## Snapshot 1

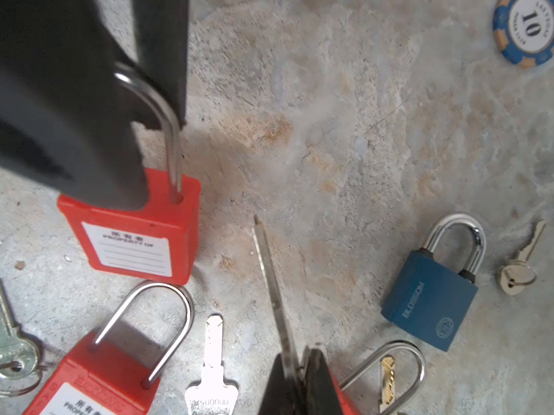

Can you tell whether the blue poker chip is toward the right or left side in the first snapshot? right
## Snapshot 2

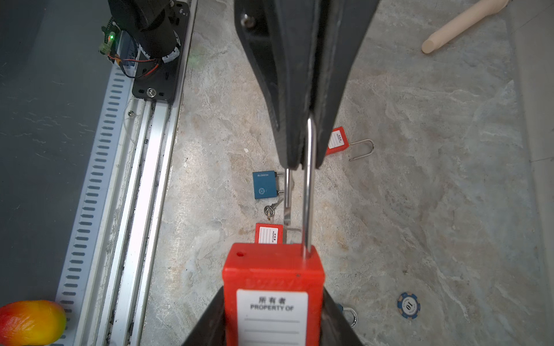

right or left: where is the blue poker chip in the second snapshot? right
